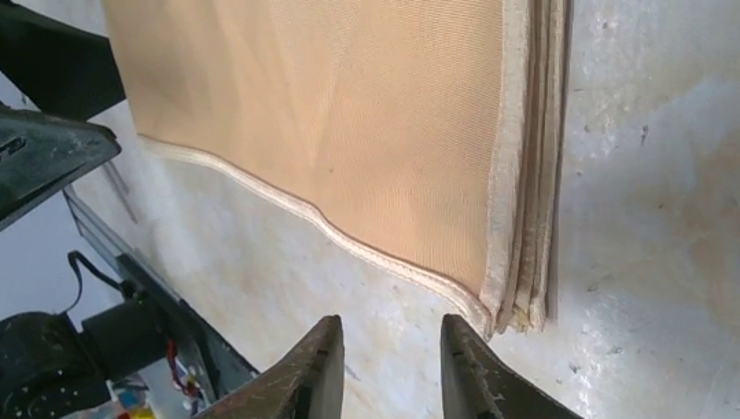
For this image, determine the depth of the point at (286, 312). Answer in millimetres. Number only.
319
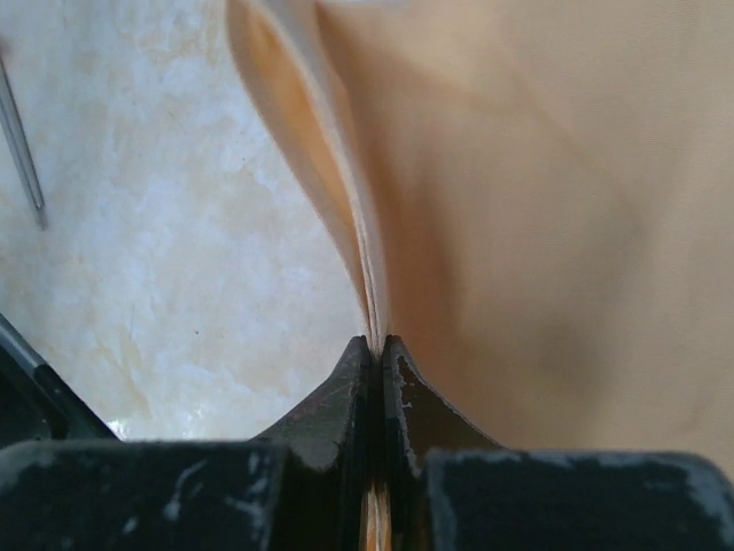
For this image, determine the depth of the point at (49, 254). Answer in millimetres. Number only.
304
